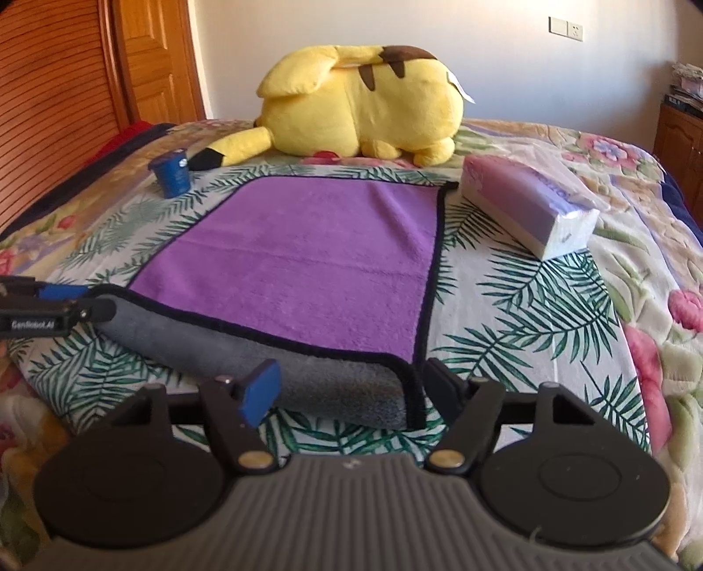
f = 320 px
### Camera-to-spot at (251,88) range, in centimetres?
145.9 cm from the camera.

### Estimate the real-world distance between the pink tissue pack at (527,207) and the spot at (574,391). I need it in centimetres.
It's about 17.9 cm.

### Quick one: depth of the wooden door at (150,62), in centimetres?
106.5 cm or so.

